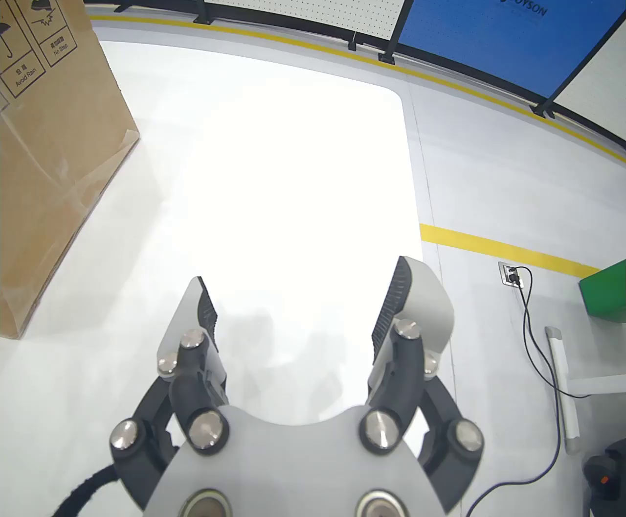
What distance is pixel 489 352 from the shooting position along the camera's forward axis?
2.789ft

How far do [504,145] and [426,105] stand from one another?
62.8 cm

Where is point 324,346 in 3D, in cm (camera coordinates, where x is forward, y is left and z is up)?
(19.5, -1.5, -7.0)

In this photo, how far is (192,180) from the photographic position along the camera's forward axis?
0.795 feet

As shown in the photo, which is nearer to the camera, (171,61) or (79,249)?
(79,249)

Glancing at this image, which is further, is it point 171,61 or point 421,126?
point 421,126

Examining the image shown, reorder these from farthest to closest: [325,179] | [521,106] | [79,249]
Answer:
[521,106] → [325,179] → [79,249]

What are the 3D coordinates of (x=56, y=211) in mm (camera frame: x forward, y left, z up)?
(175, 198, 41)

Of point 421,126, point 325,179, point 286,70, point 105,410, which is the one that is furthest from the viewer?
point 421,126

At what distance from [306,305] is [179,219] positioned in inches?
5.71

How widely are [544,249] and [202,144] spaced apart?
5.458ft

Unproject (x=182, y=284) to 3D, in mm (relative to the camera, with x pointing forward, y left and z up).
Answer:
(198, 104, -20)

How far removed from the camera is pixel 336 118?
323 mm

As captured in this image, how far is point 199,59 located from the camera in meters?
0.330

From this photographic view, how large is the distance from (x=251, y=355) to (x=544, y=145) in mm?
2679

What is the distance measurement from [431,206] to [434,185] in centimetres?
16.9

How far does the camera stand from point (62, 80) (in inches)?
6.15

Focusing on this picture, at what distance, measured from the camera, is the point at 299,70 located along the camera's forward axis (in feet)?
1.174

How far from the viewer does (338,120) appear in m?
0.322

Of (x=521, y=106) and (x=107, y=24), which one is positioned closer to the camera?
(x=107, y=24)

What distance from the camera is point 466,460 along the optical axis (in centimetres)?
6.2

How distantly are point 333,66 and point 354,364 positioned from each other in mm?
2090

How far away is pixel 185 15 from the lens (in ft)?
5.592
